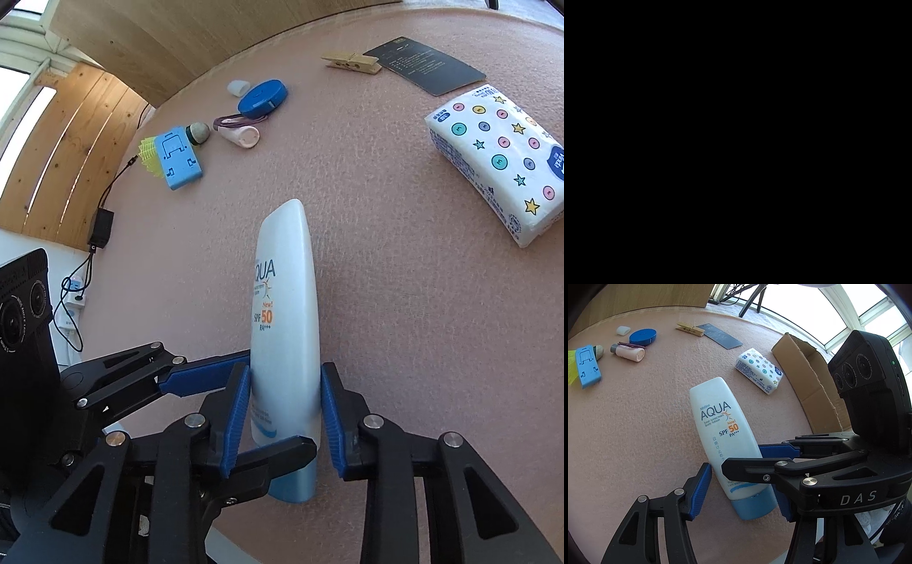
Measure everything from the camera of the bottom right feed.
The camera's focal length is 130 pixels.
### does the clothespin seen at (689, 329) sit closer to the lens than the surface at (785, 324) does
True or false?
true

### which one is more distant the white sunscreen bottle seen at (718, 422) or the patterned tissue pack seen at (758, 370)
the patterned tissue pack

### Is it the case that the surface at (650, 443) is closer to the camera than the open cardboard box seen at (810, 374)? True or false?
true

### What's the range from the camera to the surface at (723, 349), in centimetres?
20.6 centimetres

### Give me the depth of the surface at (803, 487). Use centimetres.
5.2 centimetres

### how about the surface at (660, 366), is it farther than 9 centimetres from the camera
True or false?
true

